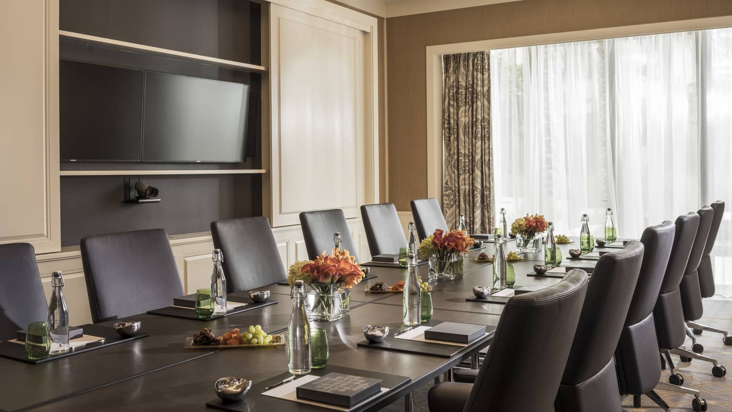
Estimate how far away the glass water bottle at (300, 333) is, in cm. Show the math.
Edges: (297, 280), (299, 375)
Actual span ≈ 23.7 cm
Apparent span = √((299 - 297)² + (375 - 280)²) = 95 px
Focal length ≈ 640 px
Depth = focal length · actual span / apparent span = 640 · 23.7 / 95 = 159.7 cm
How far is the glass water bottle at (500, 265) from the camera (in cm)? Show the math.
Edges: (499, 234), (499, 290)
Actual span ≈ 23.2 cm
Apparent span = 290 - 234 = 56 px
Depth = focal length · actual span / apparent span = 640 · 23.2 / 56 = 265.1 cm
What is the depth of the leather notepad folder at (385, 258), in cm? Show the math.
Edges: (371, 258), (398, 258)
Actual span ≈ 15.3 cm
Apparent span = 398 - 371 = 27 px
Depth = focal length · actual span / apparent span = 640 · 15.3 / 27 = 362.7 cm
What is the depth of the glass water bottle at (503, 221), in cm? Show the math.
Edges: (501, 207), (505, 238)
Actual span ≈ 19.5 cm
Apparent span = √((505 - 501)² + (238 - 207)²) = 31 px
Depth = focal length · actual span / apparent span = 640 · 19.5 / 31 = 402.6 cm
